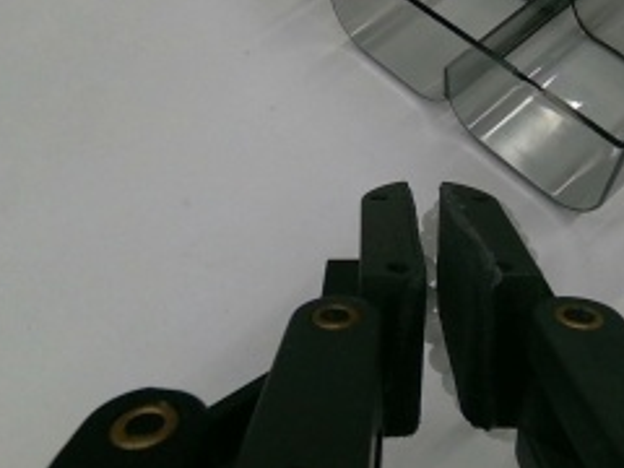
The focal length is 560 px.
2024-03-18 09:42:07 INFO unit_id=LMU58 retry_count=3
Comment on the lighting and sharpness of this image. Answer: The lighting is dim and the image is somewhat soft and grainy.
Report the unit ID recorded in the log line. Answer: LMU58
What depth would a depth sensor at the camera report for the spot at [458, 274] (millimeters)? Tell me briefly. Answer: The range from the camera to the spot at [458, 274] is 94 mm.
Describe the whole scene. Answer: A black two-fingered gripper with brass-coloured rings at its joints reaches in from the bottom of the view over a plain white surface. A transparent grey plastic piece with compartments is partly visible at the top right, and something pale and translucent with a bumpy edge shows behind the gripper's fingers. The rest of the surface is empty.
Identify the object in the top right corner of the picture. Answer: It is a clear, smoky-grey plastic container with rounded corners and dividers.
